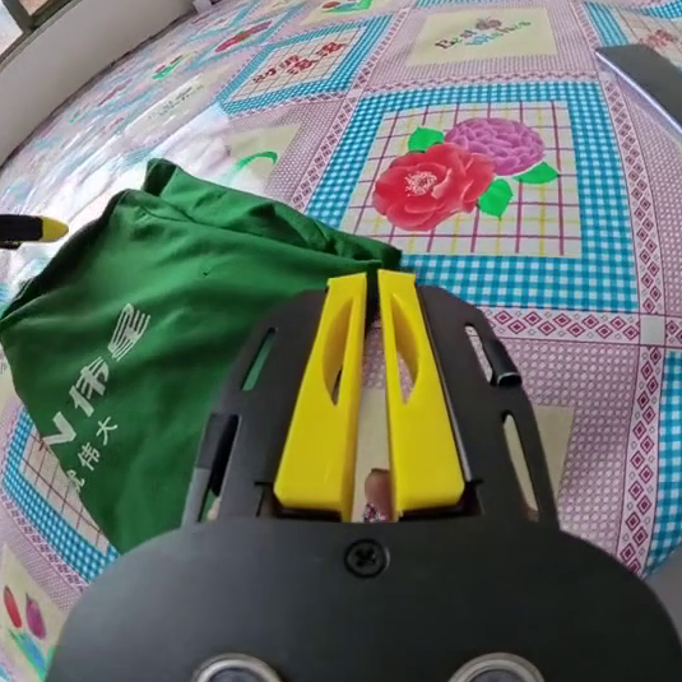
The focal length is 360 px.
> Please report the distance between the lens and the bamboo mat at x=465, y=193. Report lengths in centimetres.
can't see any bamboo mat
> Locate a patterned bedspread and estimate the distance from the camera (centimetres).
x=655, y=355, 20.9 cm
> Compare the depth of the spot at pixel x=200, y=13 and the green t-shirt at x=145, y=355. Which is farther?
the spot at pixel x=200, y=13
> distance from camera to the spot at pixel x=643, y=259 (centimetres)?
22.8 cm
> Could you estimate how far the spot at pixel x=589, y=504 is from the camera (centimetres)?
20.2 cm
